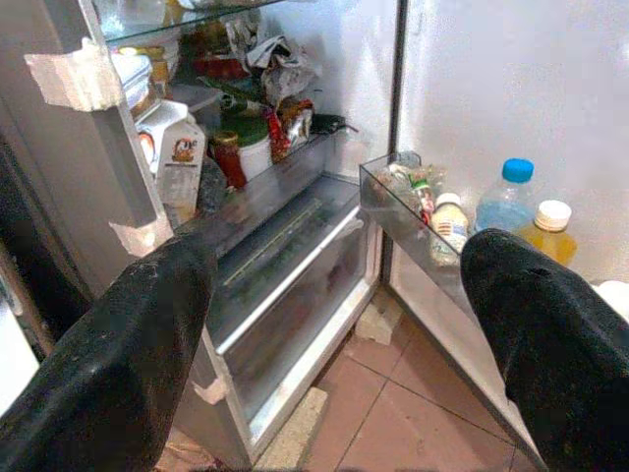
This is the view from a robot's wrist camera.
From the lens, the point at (301, 113) is about 76 cm away.
From the lens, the point at (17, 28) is about 27 cm away.
From the lens, the point at (281, 158) is about 76 cm away.
From the lens, the point at (82, 35) is about 26 cm away.
